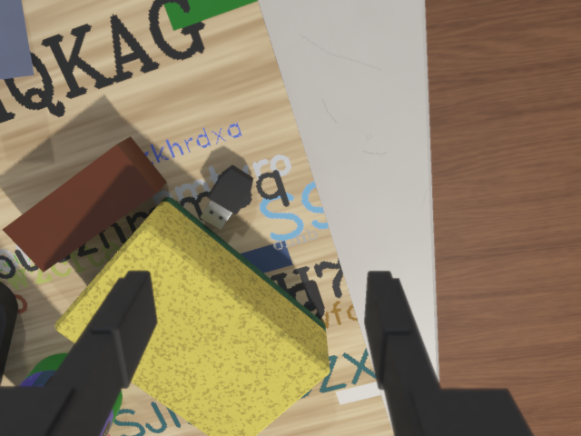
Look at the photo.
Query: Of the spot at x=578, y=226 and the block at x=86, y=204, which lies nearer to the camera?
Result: The block at x=86, y=204, it seems.
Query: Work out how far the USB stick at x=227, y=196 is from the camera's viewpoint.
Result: I'd estimate 22 centimeters.
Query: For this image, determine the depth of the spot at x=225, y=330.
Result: Somewhere near 22 centimeters.
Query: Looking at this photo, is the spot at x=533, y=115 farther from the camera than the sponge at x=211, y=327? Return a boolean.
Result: true
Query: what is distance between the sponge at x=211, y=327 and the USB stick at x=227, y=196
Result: It's about 6 centimeters.
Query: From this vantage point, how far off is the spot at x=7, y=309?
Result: Estimated at 25 centimeters.
